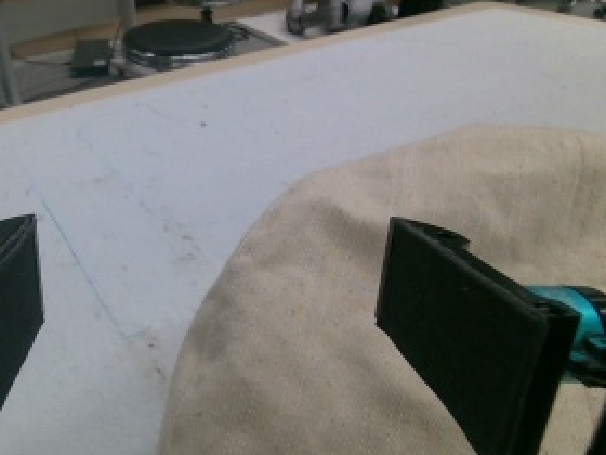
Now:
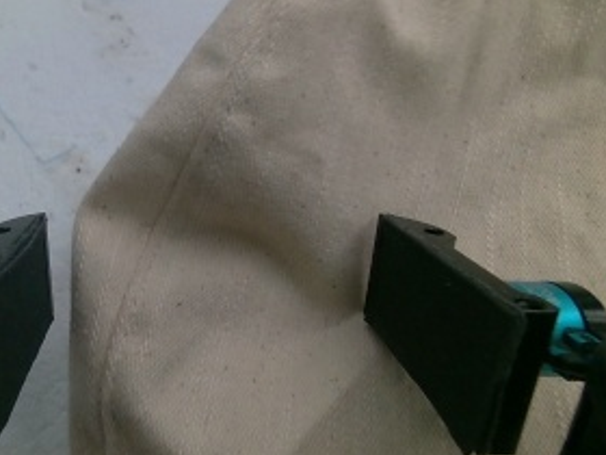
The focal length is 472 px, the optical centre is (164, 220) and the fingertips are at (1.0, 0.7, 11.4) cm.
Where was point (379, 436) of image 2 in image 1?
out of view
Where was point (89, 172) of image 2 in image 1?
[159, 347]
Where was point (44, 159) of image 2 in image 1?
[126, 335]
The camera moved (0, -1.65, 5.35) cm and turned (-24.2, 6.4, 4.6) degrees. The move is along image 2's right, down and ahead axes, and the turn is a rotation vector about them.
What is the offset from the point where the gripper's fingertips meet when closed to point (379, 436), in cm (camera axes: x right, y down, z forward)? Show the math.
Match in image 1: out of view, so can't triangulate
Estimated depth ≈ 9.7 cm
Right of the camera = (x - centre x) · depth / focal length = (379 - 164) · 9.7 / 472 = 4.4 cm
Down from the camera = (y - centre y) · depth / focal length = (436 - 220) · 9.7 / 472 = 4.4 cm
From the fingertips = (right, down, depth) - fingertips = (4.4, 4.4, 9.7) - (1.0, 0.7, 11.4) = (3.4, 3.7, -1.7) cm
Between the fingers? no
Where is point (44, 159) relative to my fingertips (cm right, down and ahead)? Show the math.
Match in image 1: (126, 335)
Lens distortion: small
Corrected for the turn = (126, 335) rotated by (24.2, -6.4, -4.6) degrees = (74, 138)
Parallax in x = 74 - 44 = 30 px
Pixels from centre = 74 - 164 = -90 px
Depth = (focal length · move right - pixels from centre · move ahead) / parallax = (472 · 0 - (-90) · 5.35) / 30 = (0 - (-481.5)) / 30 = 481.5 / 30 = 16.1 cm
Right of the camera = (x - centre x) · depth / focal length = (44 - 164) · 16.1 / 472 = -4.1 cm
Down from the camera = (y - centre y) · depth / focal length = (159 - 220) · 16.1 / 472 = -2.1 cm
From the fingertips = (right, down, depth) - fingertips = (-4.1, -2.1, 16.1) - (1.0, 0.7, 11.4) = (-5.1, -2.8, 4.7) cm
Between the fingers? no
